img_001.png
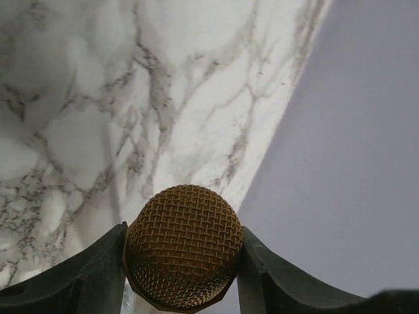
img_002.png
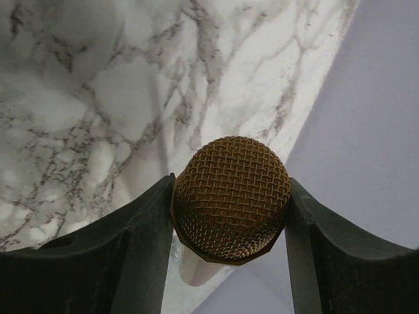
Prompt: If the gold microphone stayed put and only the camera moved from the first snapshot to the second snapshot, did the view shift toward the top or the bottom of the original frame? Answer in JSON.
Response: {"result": "the bottom"}

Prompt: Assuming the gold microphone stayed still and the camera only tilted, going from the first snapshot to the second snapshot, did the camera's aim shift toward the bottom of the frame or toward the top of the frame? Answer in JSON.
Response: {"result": "toward the bottom of the frame"}

